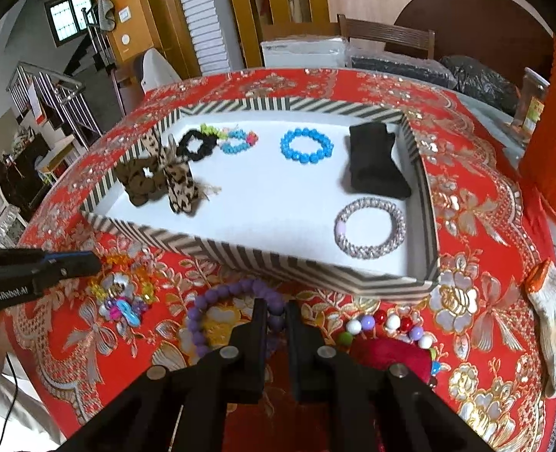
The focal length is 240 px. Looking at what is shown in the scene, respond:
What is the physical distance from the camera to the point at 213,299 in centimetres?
15.1

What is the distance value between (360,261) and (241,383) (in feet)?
0.397

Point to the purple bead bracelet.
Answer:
[221, 313]

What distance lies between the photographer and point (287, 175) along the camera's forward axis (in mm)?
226

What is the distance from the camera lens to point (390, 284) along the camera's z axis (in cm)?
11.7

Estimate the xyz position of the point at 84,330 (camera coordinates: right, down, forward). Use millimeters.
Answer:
(-176, 91, 143)

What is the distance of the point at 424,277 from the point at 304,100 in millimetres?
247

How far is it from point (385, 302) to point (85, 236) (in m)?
0.326

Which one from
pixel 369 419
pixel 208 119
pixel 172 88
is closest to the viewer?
pixel 369 419

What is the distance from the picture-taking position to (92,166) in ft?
1.156

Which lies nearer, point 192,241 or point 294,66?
point 192,241

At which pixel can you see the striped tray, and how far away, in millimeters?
[283, 261], 134 millimeters

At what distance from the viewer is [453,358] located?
0.105 meters

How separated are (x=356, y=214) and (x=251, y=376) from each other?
0.496 feet

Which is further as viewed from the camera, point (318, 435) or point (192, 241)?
point (192, 241)

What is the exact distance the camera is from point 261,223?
0.192m

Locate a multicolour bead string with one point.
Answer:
[387, 325]

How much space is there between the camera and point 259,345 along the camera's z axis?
3.26 inches

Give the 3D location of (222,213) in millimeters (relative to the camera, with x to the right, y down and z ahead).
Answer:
(-49, -11, 205)

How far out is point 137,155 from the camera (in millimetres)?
270
